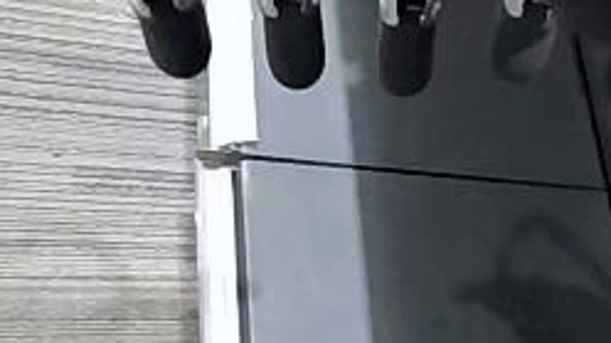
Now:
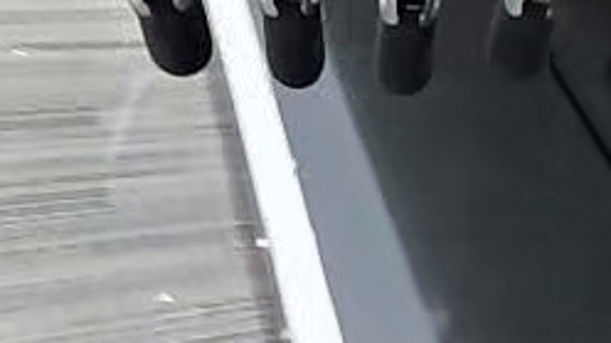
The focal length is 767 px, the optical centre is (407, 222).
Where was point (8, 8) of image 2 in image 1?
out of view
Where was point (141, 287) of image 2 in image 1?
out of view
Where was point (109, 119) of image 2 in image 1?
out of view
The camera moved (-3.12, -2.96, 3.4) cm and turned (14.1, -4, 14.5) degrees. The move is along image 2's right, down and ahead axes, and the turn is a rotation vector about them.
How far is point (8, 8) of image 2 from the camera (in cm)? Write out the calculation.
Same point in image 1: out of view, so can't triangulate
Depth ≈ 92.4 cm
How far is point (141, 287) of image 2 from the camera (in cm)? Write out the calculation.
Same point in image 1: out of view, so can't triangulate
Depth ≈ 71.4 cm
